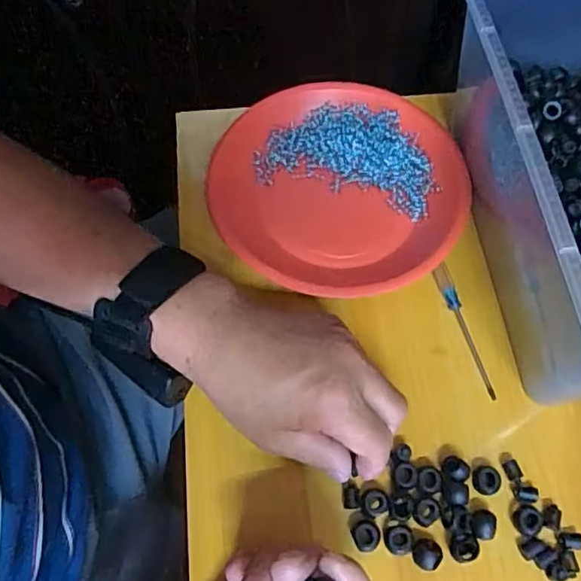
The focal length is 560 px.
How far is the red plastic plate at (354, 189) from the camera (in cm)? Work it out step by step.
Edge pixels: (204, 189), (470, 189)
True span ≈ 21.2 cm
Span in pixels = 470 − 204 = 266 px
Depth = focal length × true span / span in pixels = 560 × 21.2 / 266 = 44.6 cm
